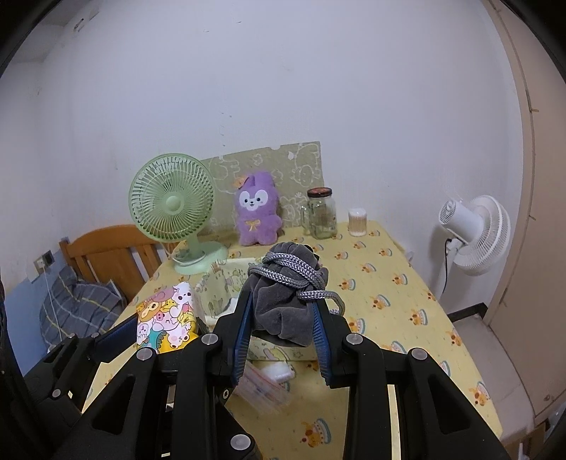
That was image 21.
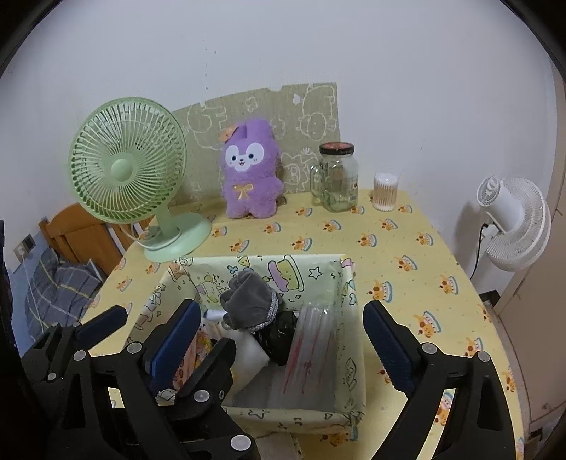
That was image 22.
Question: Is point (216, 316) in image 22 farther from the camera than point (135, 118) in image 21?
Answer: No.

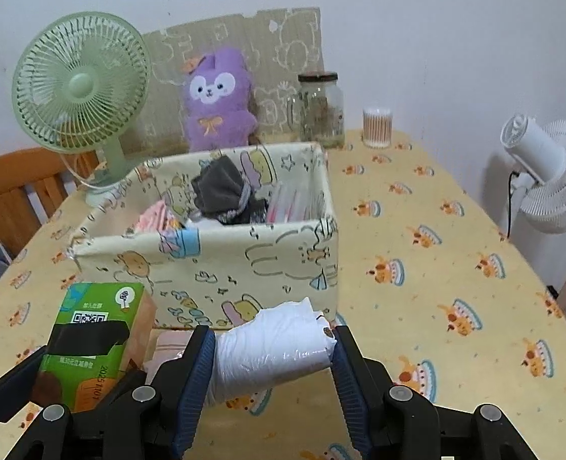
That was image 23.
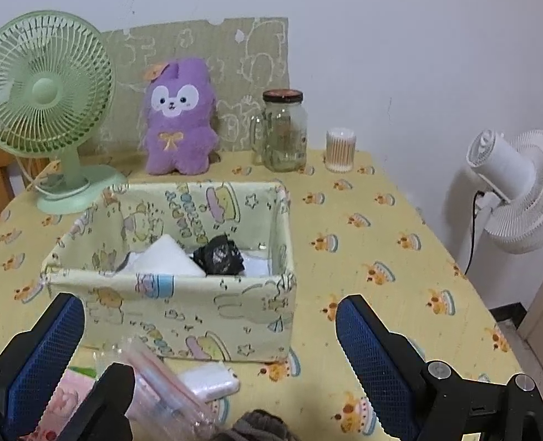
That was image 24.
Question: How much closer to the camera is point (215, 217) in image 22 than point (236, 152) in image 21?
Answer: 134 mm.

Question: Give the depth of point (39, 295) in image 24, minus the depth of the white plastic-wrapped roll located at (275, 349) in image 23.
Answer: 215 mm.

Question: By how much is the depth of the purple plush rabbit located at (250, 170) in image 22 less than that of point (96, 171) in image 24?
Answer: 144 mm.

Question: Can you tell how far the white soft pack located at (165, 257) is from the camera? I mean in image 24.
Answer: 311 mm.

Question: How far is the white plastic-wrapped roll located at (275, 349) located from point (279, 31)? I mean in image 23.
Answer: 624 mm.

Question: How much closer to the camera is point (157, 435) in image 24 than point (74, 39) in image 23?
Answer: 89 mm.

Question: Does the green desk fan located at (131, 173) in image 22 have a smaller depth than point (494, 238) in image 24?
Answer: Yes.

